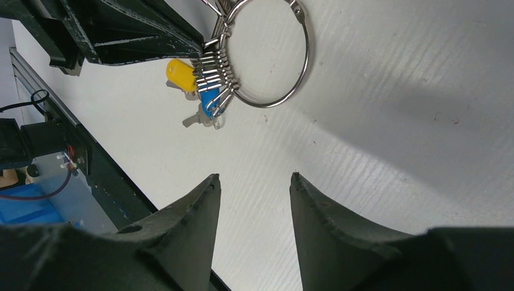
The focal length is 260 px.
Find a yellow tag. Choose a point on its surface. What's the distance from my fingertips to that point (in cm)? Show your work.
Where the fingertips would meet: pixel (255, 179), depth ≈ 14.9 cm
Yellow tag: pixel (179, 71), depth ≈ 24.8 cm
Forward = object depth - fingertip depth = 24.8 - 14.9 = 9.9 cm
Right of the fingertips ≈ -7.3 cm
Down from the fingertips ≈ -9.1 cm
Total distance = sqrt(forward^2 + right^2 + down^2) = sqrt(9.9^2 + (-7.3)^2 + (-9.1)^2) = 15.3 cm
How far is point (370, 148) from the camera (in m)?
0.170
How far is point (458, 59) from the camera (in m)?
0.132
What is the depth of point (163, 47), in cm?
21.1
